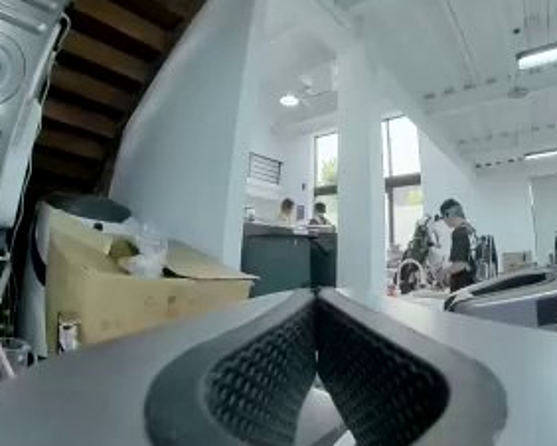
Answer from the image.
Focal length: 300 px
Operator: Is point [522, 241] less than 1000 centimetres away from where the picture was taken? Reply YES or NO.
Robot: YES
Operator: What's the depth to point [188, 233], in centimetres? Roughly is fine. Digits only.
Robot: 147
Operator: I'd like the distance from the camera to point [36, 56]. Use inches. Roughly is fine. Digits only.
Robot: 29
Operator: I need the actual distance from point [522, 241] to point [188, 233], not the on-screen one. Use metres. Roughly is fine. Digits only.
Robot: 5.95
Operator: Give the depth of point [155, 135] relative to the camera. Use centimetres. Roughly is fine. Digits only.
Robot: 197
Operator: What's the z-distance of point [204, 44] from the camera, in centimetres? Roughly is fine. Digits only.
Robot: 166
